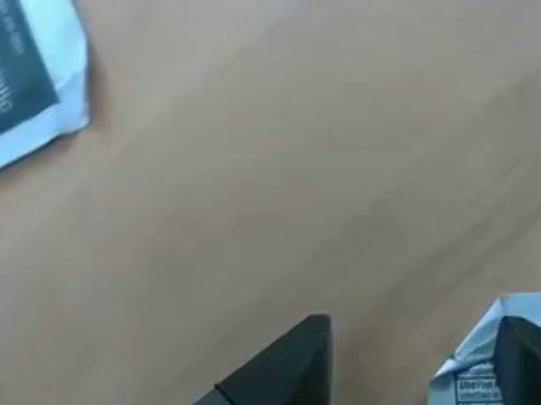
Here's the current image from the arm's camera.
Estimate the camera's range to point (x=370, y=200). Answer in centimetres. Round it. 12 centimeters.
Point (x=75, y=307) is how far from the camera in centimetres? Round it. 14 centimeters.
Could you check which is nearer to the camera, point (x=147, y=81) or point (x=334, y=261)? Point (x=334, y=261).
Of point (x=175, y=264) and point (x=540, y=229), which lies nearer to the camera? Point (x=540, y=229).
